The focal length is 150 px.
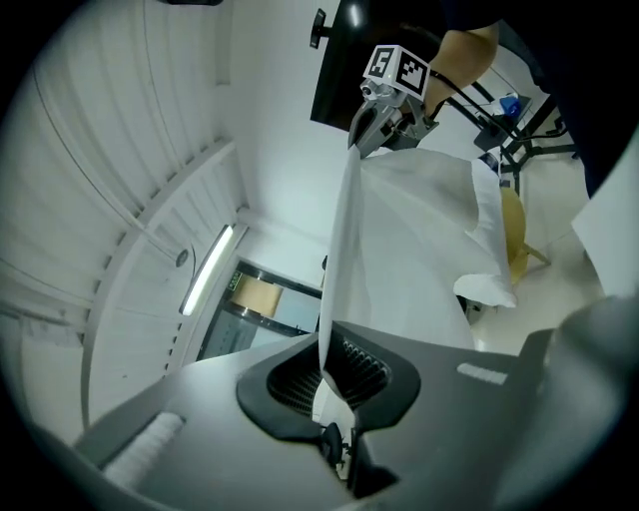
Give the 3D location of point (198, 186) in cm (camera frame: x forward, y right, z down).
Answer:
(143.2, -148.7, -78.0)

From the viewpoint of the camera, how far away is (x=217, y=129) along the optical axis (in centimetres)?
124.9

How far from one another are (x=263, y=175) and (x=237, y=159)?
0.426 meters

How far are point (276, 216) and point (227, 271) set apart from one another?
1.341m

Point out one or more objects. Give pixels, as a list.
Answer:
- cloth [400, 241]

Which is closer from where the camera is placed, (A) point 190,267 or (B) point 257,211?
(A) point 190,267

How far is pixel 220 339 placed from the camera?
84.15 inches

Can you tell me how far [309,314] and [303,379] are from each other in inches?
111.80

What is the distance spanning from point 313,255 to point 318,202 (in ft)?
3.671

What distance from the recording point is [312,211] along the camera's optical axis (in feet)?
7.292

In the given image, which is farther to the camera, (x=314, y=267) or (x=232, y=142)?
(x=314, y=267)

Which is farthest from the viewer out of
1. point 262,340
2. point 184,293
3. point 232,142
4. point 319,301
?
point 319,301

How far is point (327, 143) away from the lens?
1.294m

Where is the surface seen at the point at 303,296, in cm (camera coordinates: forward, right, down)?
(280.3, -36.0, 88.4)

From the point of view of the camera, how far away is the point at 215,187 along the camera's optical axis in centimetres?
173.0

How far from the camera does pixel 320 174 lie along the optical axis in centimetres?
163.4

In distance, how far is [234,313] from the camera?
2386 millimetres

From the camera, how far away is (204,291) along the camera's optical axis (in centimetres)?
205.1
